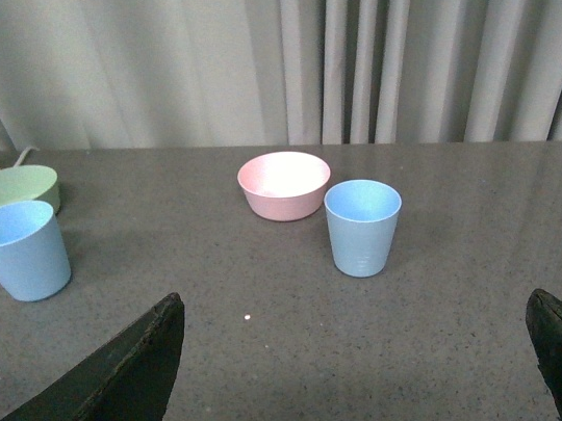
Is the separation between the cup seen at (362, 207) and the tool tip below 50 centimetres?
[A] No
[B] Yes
B

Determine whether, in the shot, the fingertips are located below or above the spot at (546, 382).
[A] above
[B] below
A

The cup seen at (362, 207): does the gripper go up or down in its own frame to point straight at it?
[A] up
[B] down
B

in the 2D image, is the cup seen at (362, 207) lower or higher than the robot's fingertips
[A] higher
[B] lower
A

